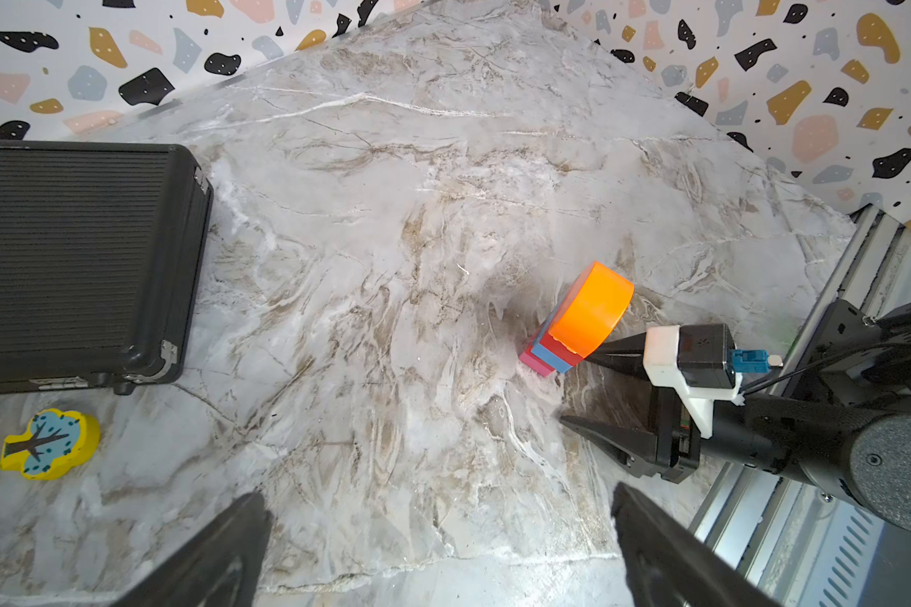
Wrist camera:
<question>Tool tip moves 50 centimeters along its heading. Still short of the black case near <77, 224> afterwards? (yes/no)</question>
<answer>no</answer>
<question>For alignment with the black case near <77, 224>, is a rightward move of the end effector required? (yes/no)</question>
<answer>no</answer>
